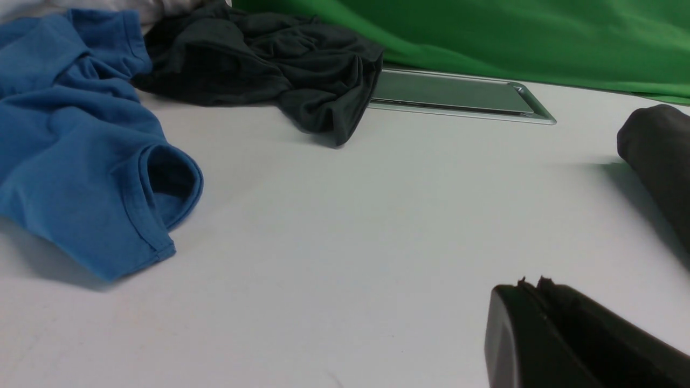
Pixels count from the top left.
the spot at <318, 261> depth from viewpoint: 32.9 centimeters
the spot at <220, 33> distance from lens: 45.6 centimeters
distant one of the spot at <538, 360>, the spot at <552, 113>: the spot at <552, 113>
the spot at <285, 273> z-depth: 31.7 centimeters
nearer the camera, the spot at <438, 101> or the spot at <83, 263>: the spot at <83, 263>
